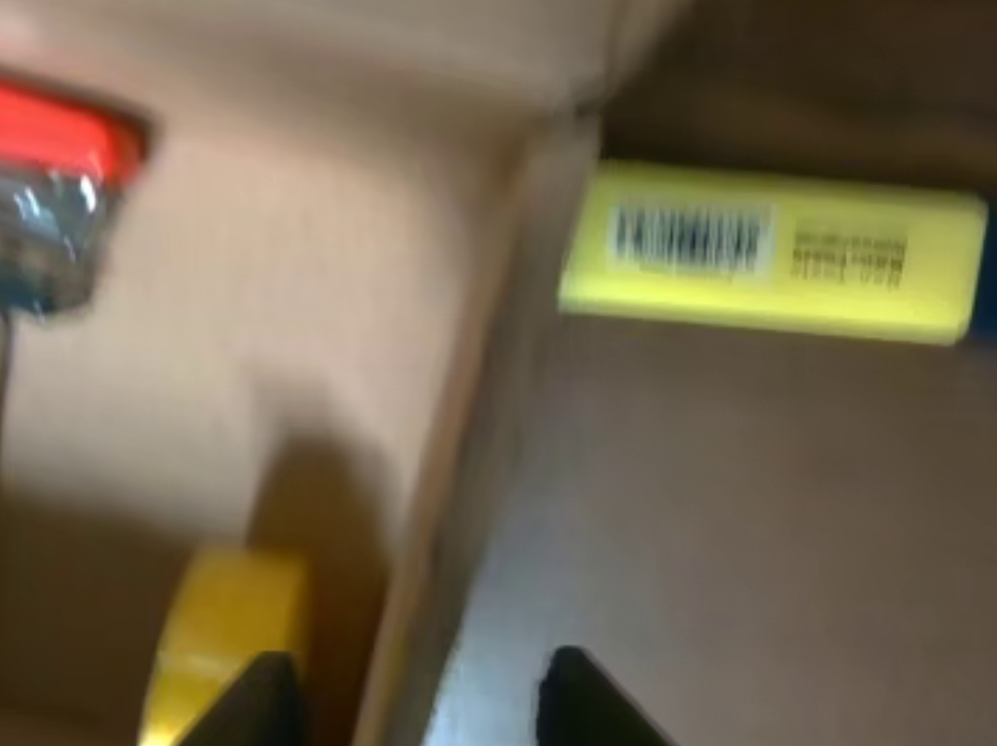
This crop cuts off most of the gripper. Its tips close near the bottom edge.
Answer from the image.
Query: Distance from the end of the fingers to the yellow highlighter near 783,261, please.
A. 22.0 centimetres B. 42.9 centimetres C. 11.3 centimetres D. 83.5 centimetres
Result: C. 11.3 centimetres
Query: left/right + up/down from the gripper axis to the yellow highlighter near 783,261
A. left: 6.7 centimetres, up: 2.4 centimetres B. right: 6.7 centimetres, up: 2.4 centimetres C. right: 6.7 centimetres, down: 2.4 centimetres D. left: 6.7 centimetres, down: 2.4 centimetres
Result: B. right: 6.7 centimetres, up: 2.4 centimetres
